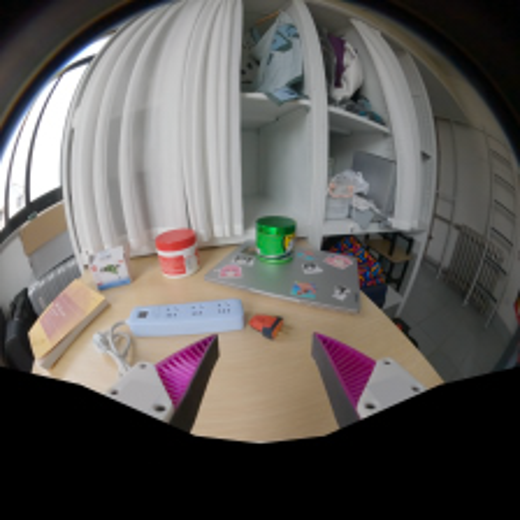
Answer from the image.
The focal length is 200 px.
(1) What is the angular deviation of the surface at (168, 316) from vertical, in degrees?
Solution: about 89°
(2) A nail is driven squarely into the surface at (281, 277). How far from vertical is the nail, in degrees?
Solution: about 0°
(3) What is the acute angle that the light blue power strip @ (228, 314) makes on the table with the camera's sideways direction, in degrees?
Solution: about 12°
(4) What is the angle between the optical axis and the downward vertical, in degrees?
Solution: about 62°
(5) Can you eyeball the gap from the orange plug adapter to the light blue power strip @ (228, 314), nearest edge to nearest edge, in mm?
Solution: about 10 mm
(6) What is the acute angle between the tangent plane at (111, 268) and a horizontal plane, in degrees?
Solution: about 87°
